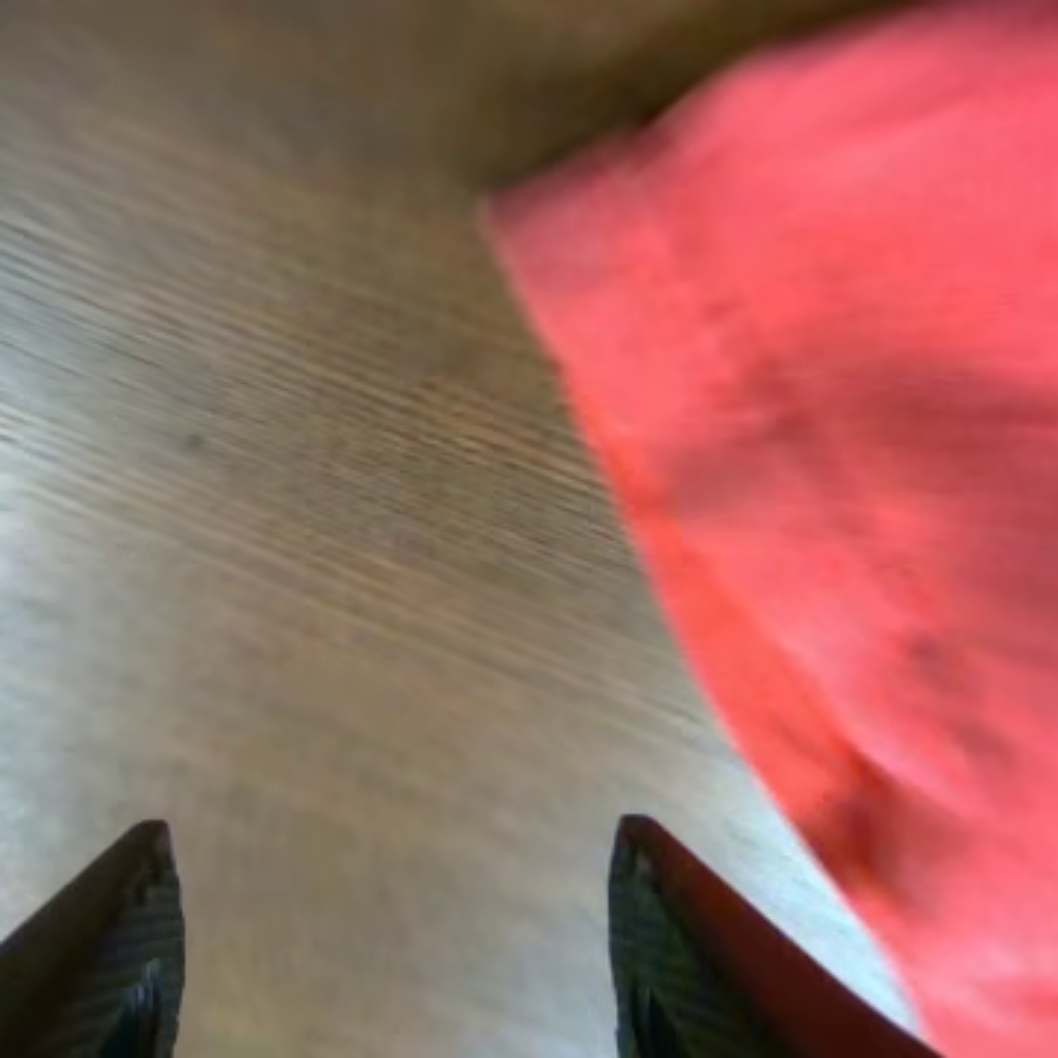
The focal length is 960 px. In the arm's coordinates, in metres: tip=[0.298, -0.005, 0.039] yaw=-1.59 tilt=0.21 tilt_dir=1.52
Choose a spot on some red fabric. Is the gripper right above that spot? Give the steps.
Red fabric: pixel (933, 295)
Going straight down, the gripper lands at: (467, 616)
Gap right in the image ≈ 0.051 m
Gap up in the image ≈ 0.049 m
Image right, in the arm's axes = (cos(yaw), sin(yaw)) = (cos(-1.59), sin(-1.59)) = (-0.019, -1.000)
Image up, in the arm's axes = (-sin(yaw), cos(yaw)) = (1.000, -0.019)
Move = gap right × image right + gap up × image up = 0.051 × (-0.019, -1.000) + 0.049 × (1.000, -0.019) = (0.048, -0.052) m
Target = tip + move = (0.298, -0.005) + (0.048, -0.052) = (0.346, -0.057) m
Length of the move = √(0.048² + (-0.052)²) = 0.071 m
Lined up (within 0.02 m)? 0.071 ≥ 0.02, so no
